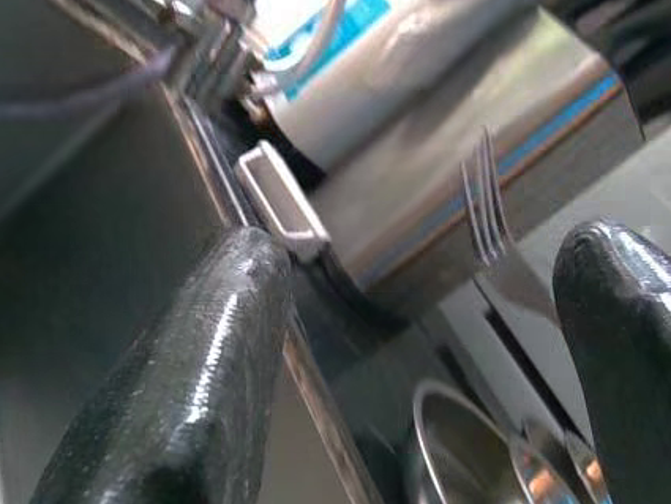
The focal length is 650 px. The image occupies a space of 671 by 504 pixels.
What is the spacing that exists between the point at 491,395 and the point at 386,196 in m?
0.31

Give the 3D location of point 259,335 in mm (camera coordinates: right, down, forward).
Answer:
(-9, 11, 81)

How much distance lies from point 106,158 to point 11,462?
199 millimetres

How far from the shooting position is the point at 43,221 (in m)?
0.45

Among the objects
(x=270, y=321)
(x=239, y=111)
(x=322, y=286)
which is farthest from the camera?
(x=239, y=111)

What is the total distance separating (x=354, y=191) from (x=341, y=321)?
10.1 centimetres

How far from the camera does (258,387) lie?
8.1 cm

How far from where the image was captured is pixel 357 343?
38.5 centimetres

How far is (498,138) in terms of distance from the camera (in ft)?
1.32

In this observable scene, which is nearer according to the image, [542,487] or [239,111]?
[542,487]

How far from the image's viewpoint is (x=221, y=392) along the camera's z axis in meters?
0.07

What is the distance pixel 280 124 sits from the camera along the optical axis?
45.6 centimetres

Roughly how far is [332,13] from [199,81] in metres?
0.11

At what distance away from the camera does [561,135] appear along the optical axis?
39.8cm

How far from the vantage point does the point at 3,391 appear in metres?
0.42

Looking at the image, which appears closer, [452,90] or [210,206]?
[210,206]

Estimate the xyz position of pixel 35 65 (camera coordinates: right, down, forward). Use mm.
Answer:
(-193, -121, 410)

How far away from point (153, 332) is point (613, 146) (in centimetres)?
41.4

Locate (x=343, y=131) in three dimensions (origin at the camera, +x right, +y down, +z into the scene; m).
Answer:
(0.006, -0.088, 0.454)

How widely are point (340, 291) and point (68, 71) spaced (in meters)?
0.23

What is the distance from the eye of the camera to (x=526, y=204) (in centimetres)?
43.0

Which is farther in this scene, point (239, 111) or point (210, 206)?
point (239, 111)

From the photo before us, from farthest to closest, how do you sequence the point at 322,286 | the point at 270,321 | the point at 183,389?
1. the point at 322,286
2. the point at 270,321
3. the point at 183,389
